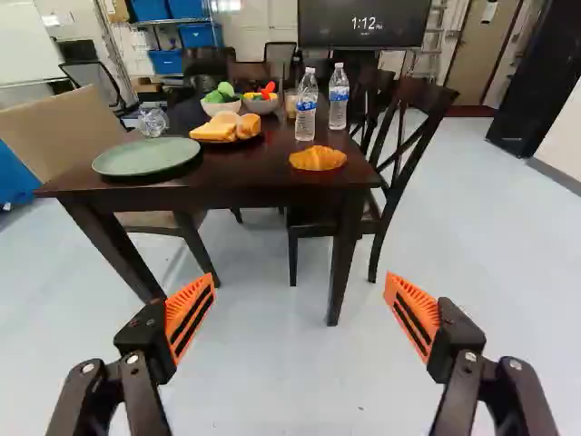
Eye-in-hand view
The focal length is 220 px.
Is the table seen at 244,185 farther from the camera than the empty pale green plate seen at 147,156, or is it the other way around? empty pale green plate
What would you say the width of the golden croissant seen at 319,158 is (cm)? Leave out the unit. 6.2
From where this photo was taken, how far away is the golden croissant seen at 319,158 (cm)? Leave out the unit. 51.3
